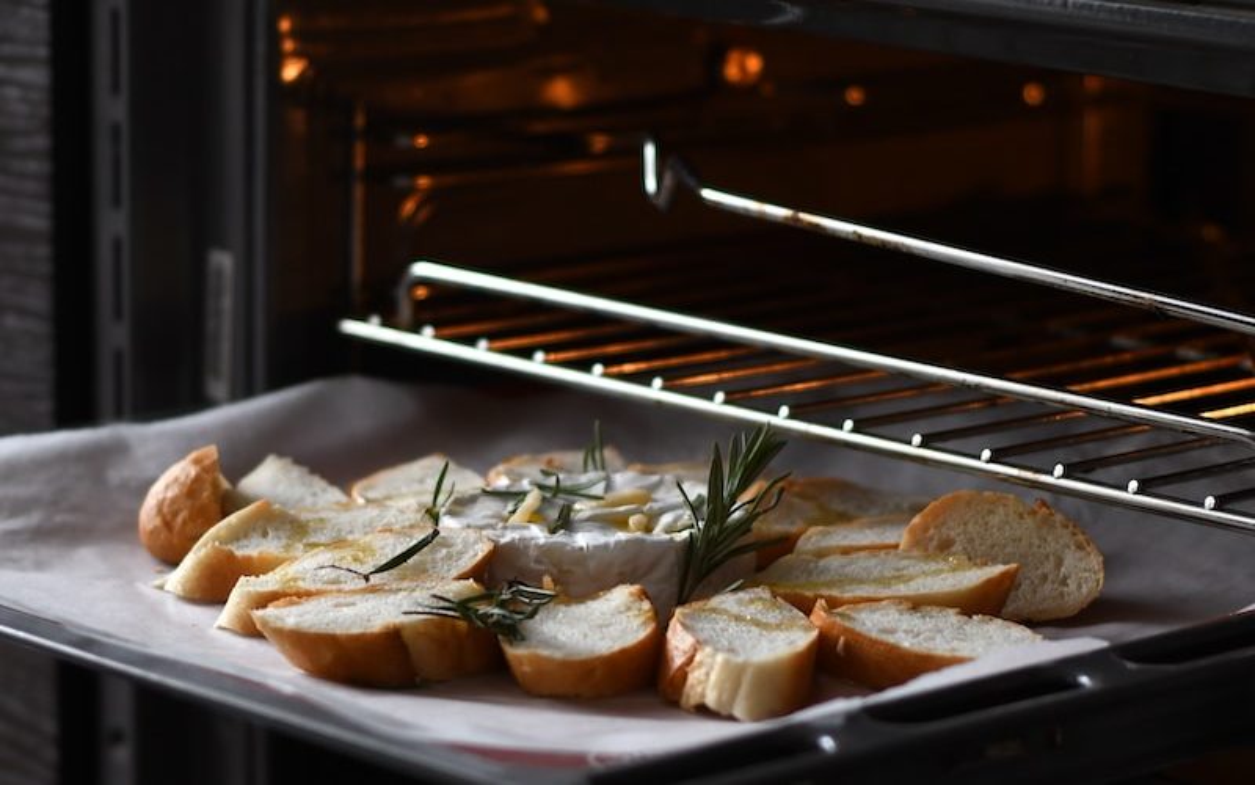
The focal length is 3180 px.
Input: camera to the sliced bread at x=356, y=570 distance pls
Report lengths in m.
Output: 1.087 m.
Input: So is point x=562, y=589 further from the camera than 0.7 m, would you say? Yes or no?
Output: Yes.
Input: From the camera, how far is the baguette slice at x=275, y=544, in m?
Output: 1.135 m.
